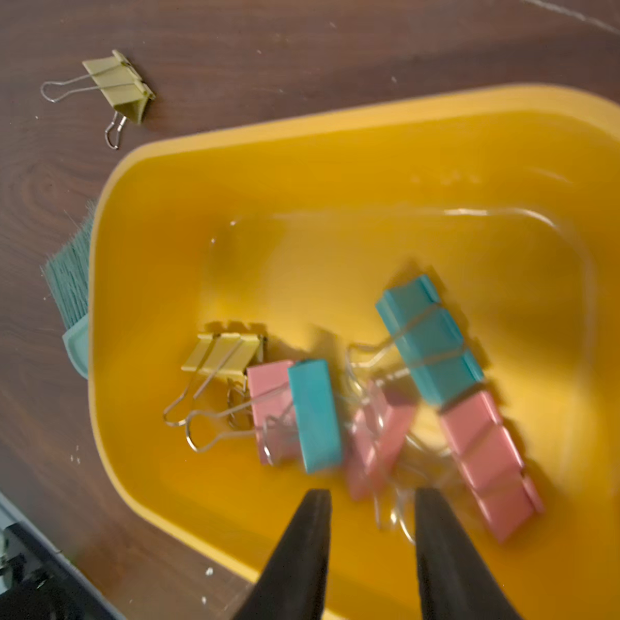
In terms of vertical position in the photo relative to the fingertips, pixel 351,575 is further down.
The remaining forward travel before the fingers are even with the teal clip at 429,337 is 76 mm.
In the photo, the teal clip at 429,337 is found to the right of the gripper.
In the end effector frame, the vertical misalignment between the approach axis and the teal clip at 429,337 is 7 mm up.
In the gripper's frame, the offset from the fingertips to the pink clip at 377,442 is 10 mm right, 41 mm down and 63 mm forward.
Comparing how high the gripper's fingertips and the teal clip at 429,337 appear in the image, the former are lower.
